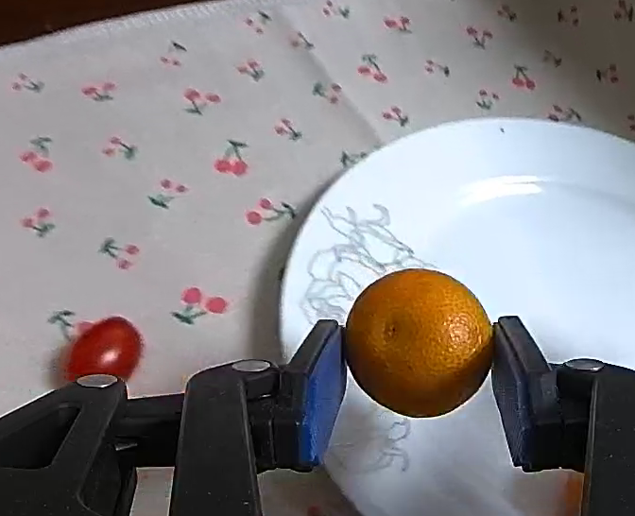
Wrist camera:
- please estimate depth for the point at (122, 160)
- Looks like 265 mm.
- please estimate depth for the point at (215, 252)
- Looks like 245 mm.
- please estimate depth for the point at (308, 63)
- Looks like 313 mm.
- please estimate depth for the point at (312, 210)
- Looks like 243 mm.
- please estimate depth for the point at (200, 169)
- Looks like 268 mm.
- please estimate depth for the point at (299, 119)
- Looks like 291 mm.
